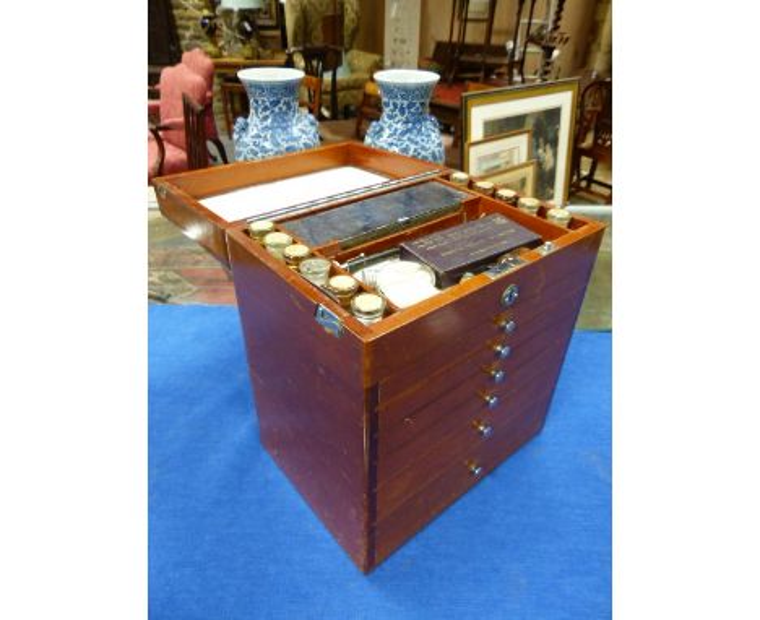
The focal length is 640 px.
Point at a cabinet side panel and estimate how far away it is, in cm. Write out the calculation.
Position in the image: (307, 400)
Opposite edges: (229, 237), (362, 568)
Span in the image = √((362 − 229)² + (568 − 237)²) = 357 px
Real span ≈ 37.0 cm
Depth = focal length × real span / span in the image = 640 × 37.0 / 357 = 66.3 cm
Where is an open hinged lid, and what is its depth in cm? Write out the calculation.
Position in the image: (278, 189)
Opposite edges: (161, 211), (444, 169)
Span in the image = √((444 − 161)² + (211 − 169)²) = 286 px
Real span ≈ 36.4 cm
Depth = focal length × real span / span in the image = 640 × 36.4 / 286 = 81.5 cm
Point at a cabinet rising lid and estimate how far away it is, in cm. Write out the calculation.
Position in the image: (375, 215)
Opposite edges: (285, 229), (465, 193)
Span in the image = √((465 − 285)² + (229 − 193)²) = 184 px
Real span ≈ 20.5 cm
Depth = focal length × real span / span in the image = 640 × 20.5 / 184 = 71.3 cm
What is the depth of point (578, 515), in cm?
79.7
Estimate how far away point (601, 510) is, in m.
0.803
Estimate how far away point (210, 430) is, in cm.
91.1
